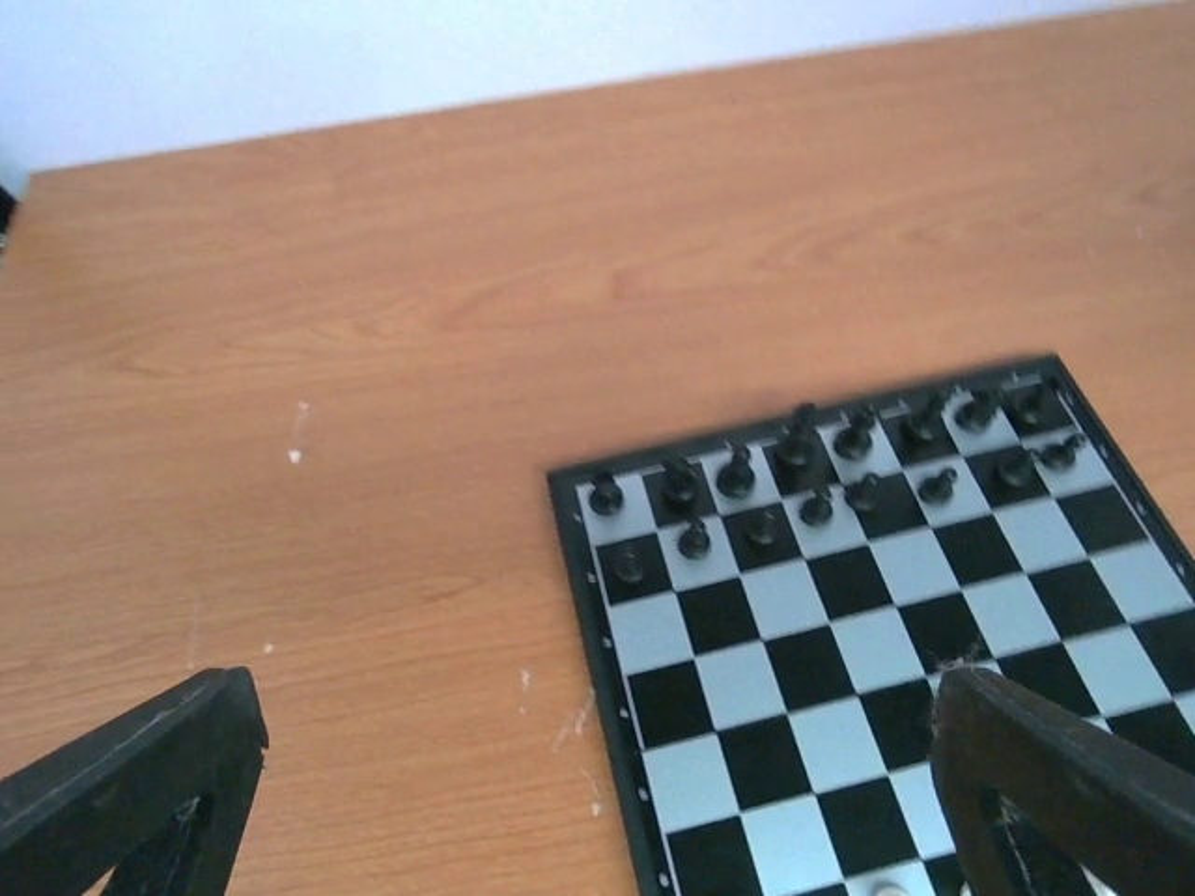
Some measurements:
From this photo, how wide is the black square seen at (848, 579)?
Approx. 3.0 centimetres.

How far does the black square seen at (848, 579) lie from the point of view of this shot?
Approx. 33.7 centimetres.

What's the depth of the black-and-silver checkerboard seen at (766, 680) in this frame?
Approx. 31.8 centimetres.

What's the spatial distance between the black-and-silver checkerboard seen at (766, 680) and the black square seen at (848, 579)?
Approx. 6.2 centimetres.

